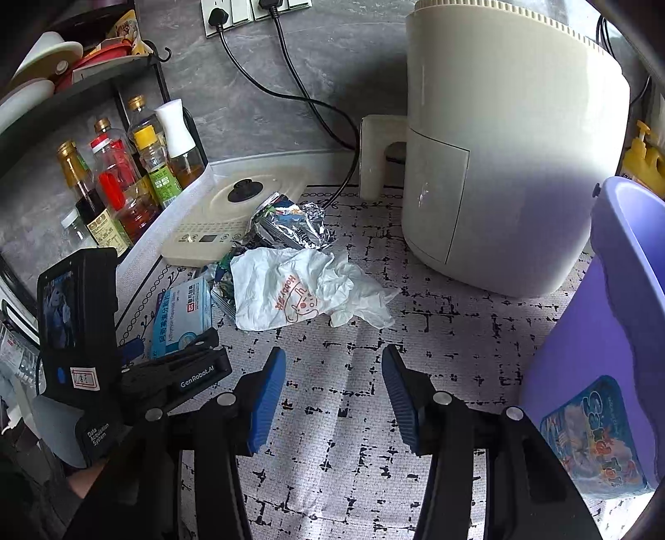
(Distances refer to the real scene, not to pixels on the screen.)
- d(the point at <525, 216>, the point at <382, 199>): 0.23 meters.
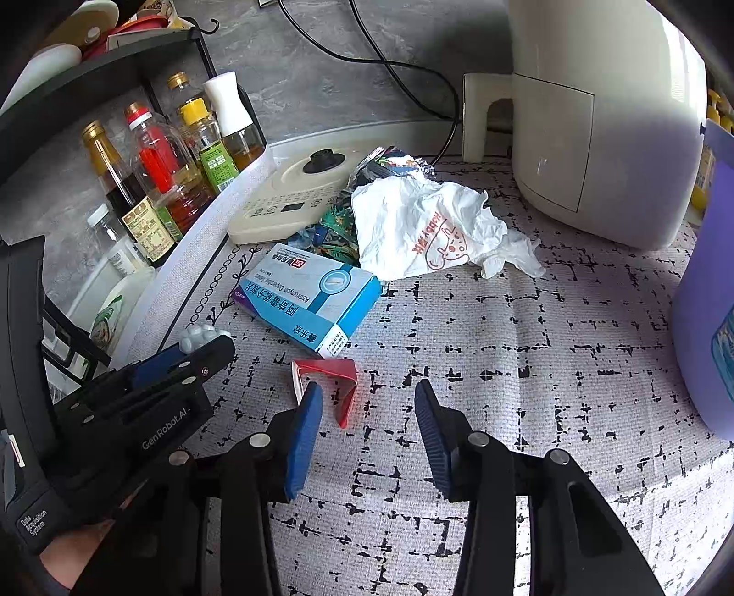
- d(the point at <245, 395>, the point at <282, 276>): 0.09 meters.
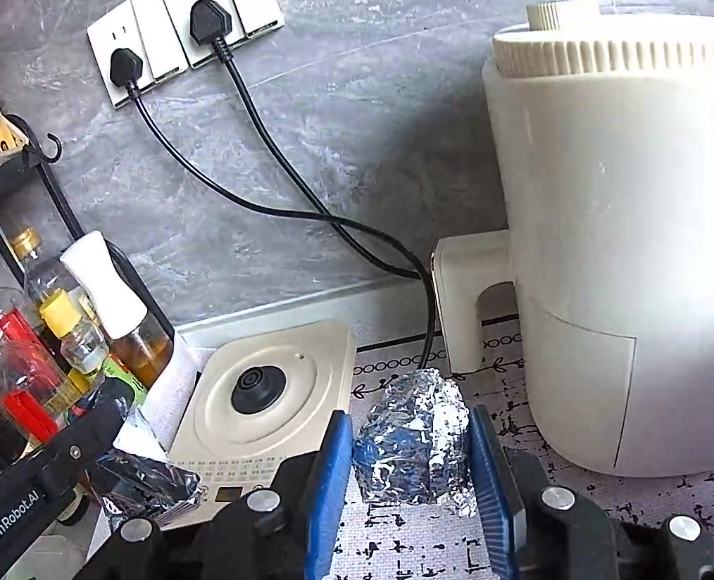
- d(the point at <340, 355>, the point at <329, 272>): 0.08 meters.
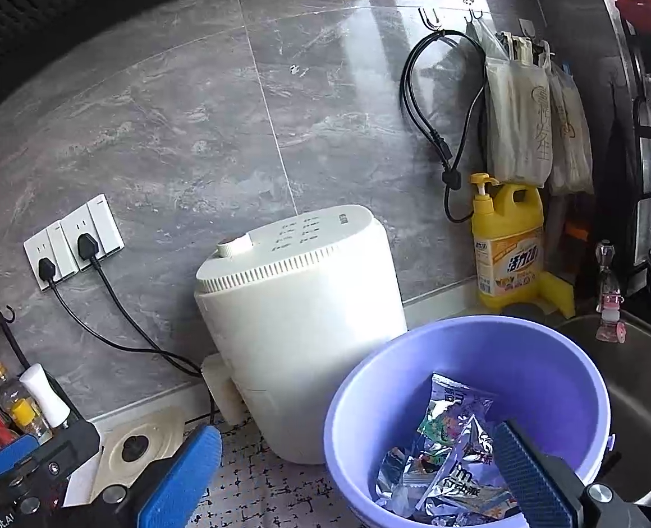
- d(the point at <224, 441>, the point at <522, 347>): 0.42 meters.
